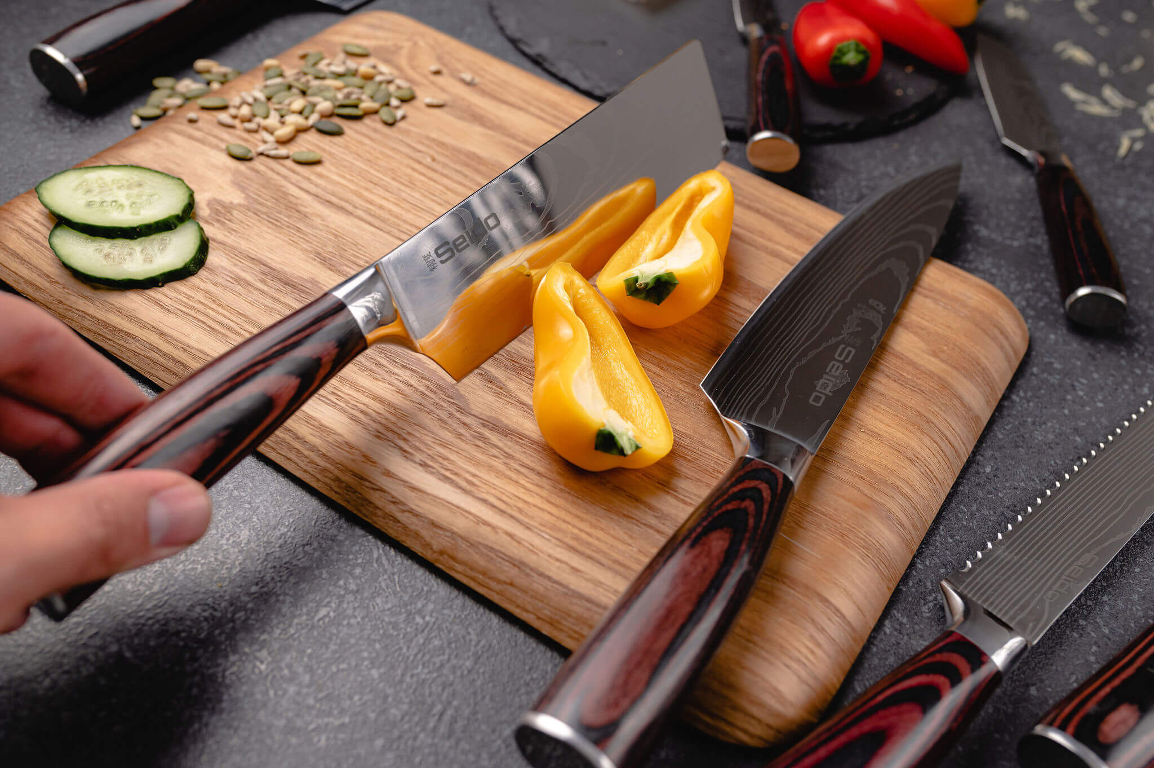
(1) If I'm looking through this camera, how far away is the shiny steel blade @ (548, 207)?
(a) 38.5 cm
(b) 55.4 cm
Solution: a
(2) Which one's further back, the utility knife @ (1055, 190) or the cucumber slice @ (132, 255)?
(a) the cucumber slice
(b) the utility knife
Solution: b
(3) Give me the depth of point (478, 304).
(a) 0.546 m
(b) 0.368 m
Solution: b
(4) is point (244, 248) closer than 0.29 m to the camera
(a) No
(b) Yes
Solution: a
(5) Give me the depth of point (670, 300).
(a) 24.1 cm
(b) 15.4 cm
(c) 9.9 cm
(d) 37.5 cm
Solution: d
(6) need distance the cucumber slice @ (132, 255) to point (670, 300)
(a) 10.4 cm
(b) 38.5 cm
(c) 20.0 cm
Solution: c
